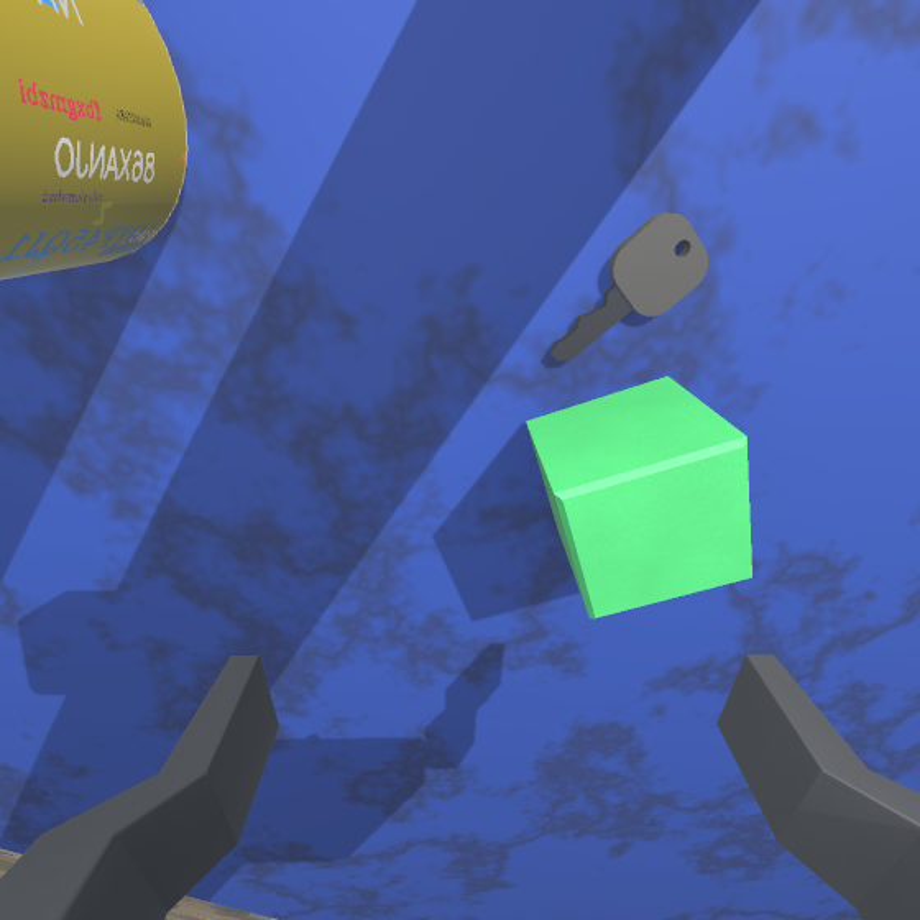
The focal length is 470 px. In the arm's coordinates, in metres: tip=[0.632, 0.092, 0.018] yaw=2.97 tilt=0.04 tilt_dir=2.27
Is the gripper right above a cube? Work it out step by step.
Cube: pixel (646, 495)
Where the gripper would land: (479, 517)
Offset right in the picture ≈ 0.034 m
Offset up in the picture ≈ 0.036 m
Picture right, in the arm's axes = (cos(yaw), sin(yaw)) = (cos(2.97), sin(2.97)) = (-0.985, 0.171)
Picture up, in the arm's axes = (-sin(yaw), cos(yaw)) = (-0.171, -0.985)
Move = offset right × picture right + offset up × picture up = 0.034 × (-0.985, 0.171) + 0.036 × (-0.171, -0.985) = (-0.040, -0.030) m
New position = tip + move = (0.632, 0.092) + (-0.040, -0.030) = (0.592, 0.062) m
Length of the move = √((-0.040)² + (-0.030)²) = 0.050 m
Lined up (within 0.02 m)? 0.050 ≥ 0.02, so no
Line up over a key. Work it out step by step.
Key: pixel (641, 280)
Where the gripper would land: (479, 517)
Offset right in the picture ≈ 0.039 m
Offset up in the picture ≈ 0.077 m
Picture right, in the arm's axes = (cos(yaw), sin(yaw)) = (cos(2.97), sin(2.97)) = (-0.985, 0.171)
Picture up, in the arm's axes = (-sin(yaw), cos(yaw)) = (-0.171, -0.985)
Move = offset right × picture right + offset up × picture up = 0.039 × (-0.985, 0.171) + 0.077 × (-0.171, -0.985) = (-0.052, -0.069) m
New position = tip + move = (0.632, 0.092) + (-0.052, -0.069) = (0.580, 0.023) m
Length of the move = √((-0.052)² + (-0.069)²) = 0.086 m
Lined up to begin with (within 0.02 m)? 0.086 ≥ 0.02, so no
